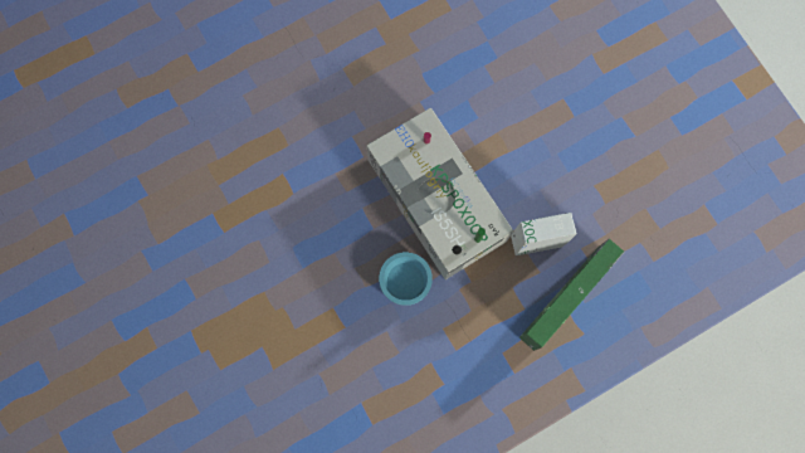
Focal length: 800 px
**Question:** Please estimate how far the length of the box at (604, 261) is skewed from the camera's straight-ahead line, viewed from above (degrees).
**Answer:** approximately 40 deg

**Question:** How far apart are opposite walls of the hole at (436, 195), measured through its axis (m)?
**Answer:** approximately 0.038 m

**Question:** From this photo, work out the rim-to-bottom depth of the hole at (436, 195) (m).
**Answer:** approximately 0.004 m

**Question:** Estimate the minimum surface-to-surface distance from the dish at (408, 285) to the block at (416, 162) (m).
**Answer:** approximately 0.009 m

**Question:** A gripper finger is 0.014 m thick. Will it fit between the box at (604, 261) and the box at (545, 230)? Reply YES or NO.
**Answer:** YES

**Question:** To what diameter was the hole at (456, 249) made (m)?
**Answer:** approximately 0.010 m

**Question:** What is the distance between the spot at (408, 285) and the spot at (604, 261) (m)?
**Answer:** approximately 0.195 m

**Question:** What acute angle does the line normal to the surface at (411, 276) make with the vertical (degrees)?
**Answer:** approximately 0 deg

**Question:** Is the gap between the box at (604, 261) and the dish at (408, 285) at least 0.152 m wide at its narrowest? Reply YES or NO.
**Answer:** NO

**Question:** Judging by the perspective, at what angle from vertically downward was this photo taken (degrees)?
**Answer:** approximately 13 deg

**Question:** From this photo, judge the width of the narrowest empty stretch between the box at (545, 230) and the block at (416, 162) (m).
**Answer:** approximately 0.005 m

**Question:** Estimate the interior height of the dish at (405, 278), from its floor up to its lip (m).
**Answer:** approximately 0.017 m

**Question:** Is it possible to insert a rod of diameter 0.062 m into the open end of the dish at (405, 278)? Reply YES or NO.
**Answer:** NO

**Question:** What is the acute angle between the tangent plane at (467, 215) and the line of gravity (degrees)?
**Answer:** approximately 90 deg

